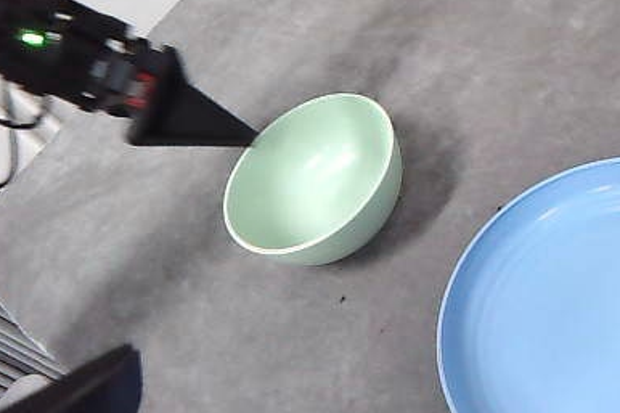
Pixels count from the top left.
breadth of the green bowl	0.13 m
the green bowl observed depth	0.55 m
